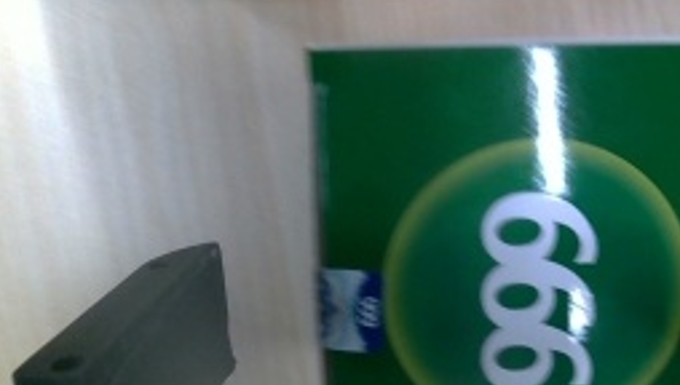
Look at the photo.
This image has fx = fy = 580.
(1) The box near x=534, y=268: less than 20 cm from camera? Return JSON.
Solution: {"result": true}
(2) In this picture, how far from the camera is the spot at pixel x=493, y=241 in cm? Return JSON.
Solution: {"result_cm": 9.8}
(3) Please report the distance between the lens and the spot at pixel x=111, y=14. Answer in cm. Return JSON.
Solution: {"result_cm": 18.0}
